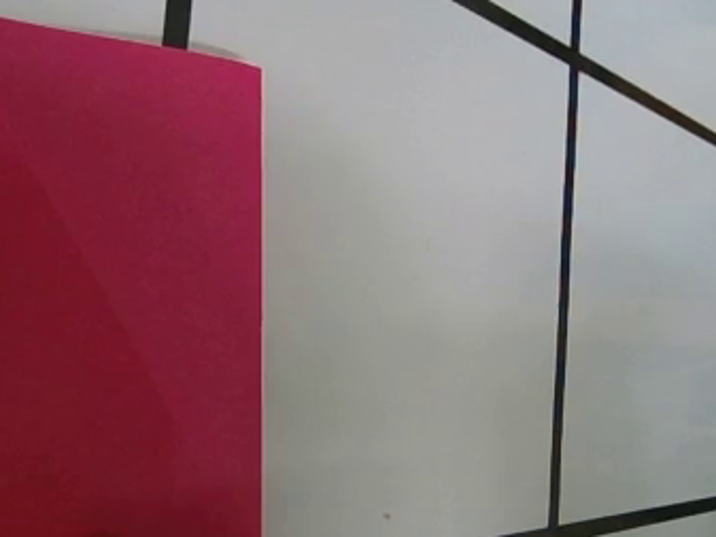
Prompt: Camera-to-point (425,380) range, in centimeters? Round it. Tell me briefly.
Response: Roughly 14 centimeters.

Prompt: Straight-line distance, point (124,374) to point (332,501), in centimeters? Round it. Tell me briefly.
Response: The distance is about 4 centimeters.

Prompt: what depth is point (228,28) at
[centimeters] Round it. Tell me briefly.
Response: I'd say 11 centimeters.

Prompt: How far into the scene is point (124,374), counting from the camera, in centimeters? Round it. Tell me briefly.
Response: Close to 10 centimeters.

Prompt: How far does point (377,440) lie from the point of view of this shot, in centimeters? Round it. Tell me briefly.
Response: 13 centimeters or so.

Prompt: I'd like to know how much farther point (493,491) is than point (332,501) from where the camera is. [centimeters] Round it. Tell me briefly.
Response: Around 3 centimeters deeper.

